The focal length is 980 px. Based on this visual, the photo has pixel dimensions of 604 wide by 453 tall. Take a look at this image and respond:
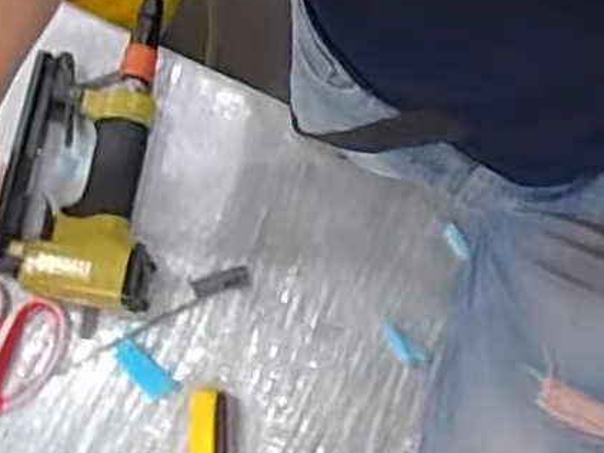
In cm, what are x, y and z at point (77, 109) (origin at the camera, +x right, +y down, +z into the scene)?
(-18.5, -9.7, 80.7)

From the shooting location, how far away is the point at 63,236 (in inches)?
30.13

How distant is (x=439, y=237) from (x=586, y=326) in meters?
0.26

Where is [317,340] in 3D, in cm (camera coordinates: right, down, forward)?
(1.2, 8.9, 77.9)

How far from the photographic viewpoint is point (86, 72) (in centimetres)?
82.8

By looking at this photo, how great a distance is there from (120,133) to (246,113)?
0.11 m

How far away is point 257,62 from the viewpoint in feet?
5.16

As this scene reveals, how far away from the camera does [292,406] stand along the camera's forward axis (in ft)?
2.51

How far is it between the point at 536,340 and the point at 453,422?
3.60 inches

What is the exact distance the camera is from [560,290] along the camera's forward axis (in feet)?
1.85

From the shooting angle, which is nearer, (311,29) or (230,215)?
(311,29)

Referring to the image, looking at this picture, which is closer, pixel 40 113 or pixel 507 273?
pixel 507 273

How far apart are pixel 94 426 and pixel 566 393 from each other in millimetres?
374

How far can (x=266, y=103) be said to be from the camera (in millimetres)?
832

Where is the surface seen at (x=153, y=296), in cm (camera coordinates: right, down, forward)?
(-11.8, 5.5, 78.6)

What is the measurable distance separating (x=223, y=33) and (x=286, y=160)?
30.32 inches

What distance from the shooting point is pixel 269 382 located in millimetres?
768

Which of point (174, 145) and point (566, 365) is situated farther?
point (174, 145)

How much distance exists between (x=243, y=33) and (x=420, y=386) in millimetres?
915

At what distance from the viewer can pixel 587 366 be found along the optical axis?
55.6 centimetres

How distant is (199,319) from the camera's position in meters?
0.78
